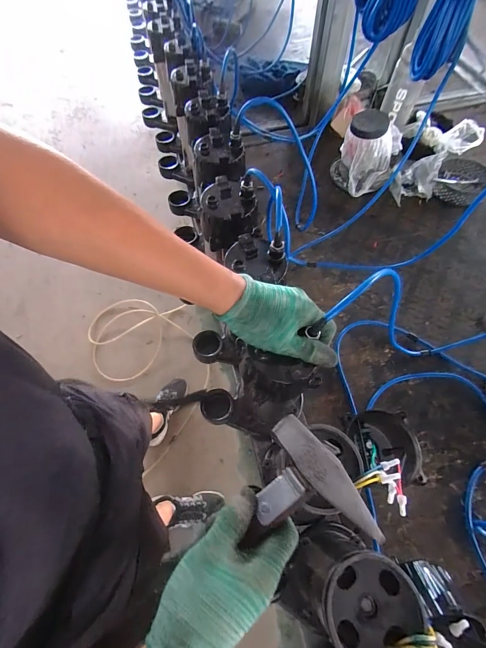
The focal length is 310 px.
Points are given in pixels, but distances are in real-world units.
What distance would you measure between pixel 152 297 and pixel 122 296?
172 mm

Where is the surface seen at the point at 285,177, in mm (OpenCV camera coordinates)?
(121, -412, 876)

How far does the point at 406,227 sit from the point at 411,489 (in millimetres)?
592

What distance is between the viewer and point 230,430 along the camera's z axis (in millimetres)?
1333

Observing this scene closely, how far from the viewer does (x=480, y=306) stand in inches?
26.00

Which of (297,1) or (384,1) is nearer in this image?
(384,1)

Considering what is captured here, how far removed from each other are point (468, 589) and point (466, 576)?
15 mm

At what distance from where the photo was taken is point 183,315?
1.58 metres

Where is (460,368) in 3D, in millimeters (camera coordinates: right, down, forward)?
(405, 84, 579)

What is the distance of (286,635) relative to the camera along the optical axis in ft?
3.34

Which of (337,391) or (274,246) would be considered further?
(337,391)

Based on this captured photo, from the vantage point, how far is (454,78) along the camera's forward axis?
3.461ft

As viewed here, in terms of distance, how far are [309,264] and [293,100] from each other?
660 mm

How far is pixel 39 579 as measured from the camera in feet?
0.77

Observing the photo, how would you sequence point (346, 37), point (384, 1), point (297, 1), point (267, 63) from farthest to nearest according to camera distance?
point (297, 1), point (267, 63), point (346, 37), point (384, 1)

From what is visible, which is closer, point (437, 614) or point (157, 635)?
point (157, 635)

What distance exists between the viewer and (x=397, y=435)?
1.396ft

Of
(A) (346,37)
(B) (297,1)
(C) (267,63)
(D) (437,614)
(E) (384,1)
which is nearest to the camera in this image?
(D) (437,614)

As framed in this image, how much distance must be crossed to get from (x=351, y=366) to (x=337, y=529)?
270 mm

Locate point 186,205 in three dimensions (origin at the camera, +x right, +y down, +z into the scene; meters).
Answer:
(-0.138, -0.291, 0.761)

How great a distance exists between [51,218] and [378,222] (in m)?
0.76

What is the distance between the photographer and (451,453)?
0.52 m

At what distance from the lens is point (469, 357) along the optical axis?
604 millimetres
